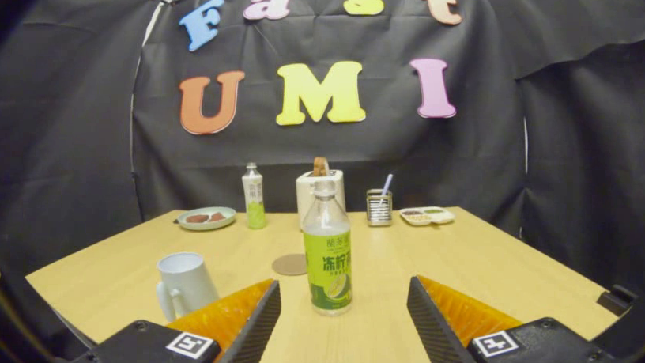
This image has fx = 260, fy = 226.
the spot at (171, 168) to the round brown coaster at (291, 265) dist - 833 millimetres
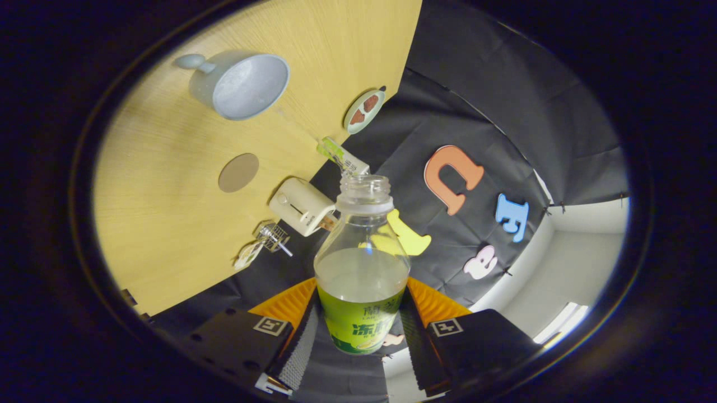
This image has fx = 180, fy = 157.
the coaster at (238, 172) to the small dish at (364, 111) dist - 529 millimetres
